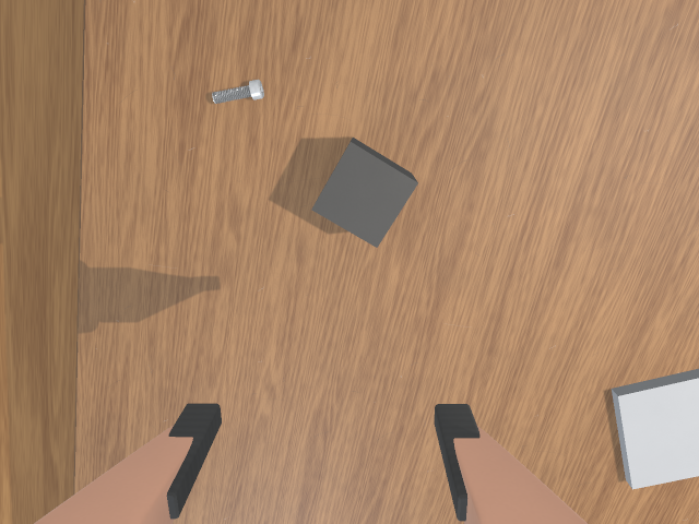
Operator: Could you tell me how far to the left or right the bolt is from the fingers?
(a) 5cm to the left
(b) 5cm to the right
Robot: (a)
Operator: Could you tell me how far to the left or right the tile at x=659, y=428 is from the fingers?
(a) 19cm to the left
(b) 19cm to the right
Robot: (b)
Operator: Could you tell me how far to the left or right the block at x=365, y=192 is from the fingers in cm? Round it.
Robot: 1cm to the right
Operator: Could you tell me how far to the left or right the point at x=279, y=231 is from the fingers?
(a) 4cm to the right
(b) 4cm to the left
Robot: (b)
